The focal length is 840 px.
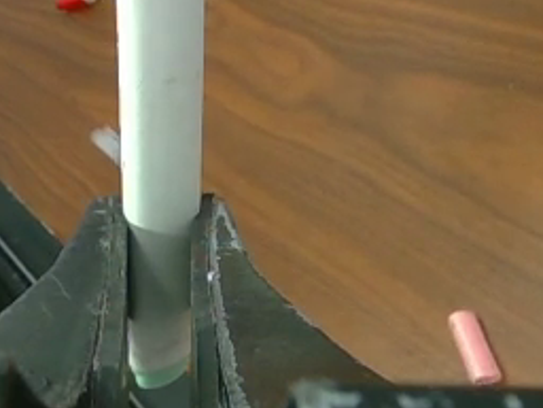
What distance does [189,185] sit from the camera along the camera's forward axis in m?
0.129

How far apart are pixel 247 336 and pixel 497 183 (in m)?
0.328

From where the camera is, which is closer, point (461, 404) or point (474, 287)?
point (461, 404)

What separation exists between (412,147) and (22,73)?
367mm

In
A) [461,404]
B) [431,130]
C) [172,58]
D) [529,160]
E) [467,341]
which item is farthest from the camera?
[431,130]

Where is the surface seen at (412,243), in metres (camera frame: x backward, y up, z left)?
(-0.410, -0.018, -0.066)

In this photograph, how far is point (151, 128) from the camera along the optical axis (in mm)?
120

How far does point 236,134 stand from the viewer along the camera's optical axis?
0.499 metres

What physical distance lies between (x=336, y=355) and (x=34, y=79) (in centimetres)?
60.7

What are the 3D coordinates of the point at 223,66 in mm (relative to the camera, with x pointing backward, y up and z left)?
(-528, 87, 31)

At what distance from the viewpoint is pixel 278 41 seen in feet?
1.670

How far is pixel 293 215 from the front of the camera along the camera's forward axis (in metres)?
0.454

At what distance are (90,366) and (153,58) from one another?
5.1 cm

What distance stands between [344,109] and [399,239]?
0.086m

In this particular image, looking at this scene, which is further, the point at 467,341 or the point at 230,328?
the point at 467,341

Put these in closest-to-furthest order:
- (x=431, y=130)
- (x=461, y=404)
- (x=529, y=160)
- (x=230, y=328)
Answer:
(x=461, y=404), (x=230, y=328), (x=529, y=160), (x=431, y=130)

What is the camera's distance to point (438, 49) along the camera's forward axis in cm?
44.2

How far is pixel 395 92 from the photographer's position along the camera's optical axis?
1.469ft

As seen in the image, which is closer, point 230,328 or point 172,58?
point 230,328

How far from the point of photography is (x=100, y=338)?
0.282 feet

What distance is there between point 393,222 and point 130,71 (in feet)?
1.028

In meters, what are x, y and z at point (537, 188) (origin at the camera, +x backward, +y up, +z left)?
(-0.385, 0.008, -0.116)

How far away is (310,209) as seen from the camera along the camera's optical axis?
450 millimetres
